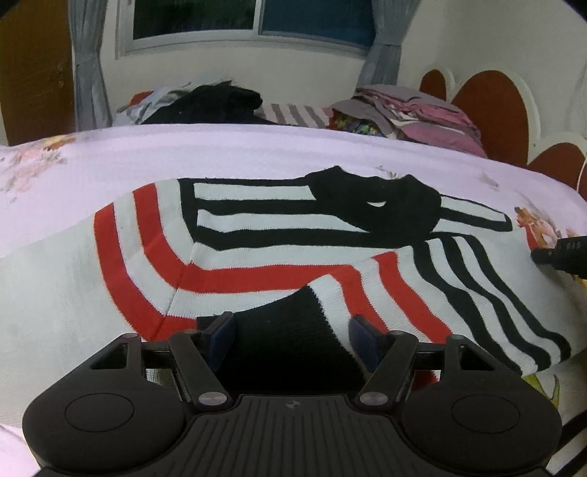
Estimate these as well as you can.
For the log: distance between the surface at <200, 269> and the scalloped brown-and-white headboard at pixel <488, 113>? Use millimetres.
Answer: They're about 1494 mm apart.
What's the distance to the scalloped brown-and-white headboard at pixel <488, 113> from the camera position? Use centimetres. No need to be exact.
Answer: 98 cm from the camera.
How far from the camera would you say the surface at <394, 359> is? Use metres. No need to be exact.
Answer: It's roughly 0.08 m from the lens.
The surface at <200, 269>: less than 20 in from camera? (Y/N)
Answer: Y
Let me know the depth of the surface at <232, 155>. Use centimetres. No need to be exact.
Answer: About 30 cm from the camera.
